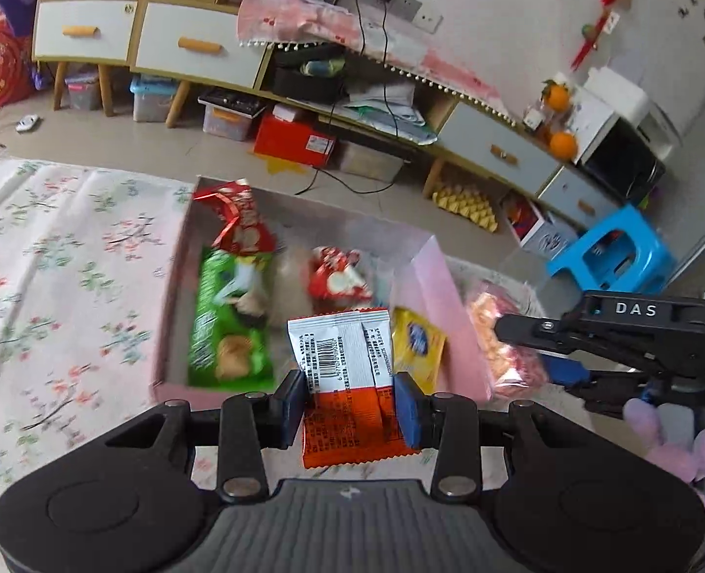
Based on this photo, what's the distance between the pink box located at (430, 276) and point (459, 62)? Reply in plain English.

Measured in 3D, the distance from the pink box located at (430, 276) to point (459, 62) is 927 mm.

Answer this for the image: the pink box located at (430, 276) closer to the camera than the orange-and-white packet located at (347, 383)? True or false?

False.

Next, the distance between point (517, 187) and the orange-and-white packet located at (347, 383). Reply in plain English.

The distance separating point (517, 187) and the orange-and-white packet located at (347, 383) is roughly 1218 mm.

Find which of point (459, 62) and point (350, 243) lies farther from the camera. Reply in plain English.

Ranking point (459, 62) and point (350, 243) by depth, the farther comes out as point (459, 62).

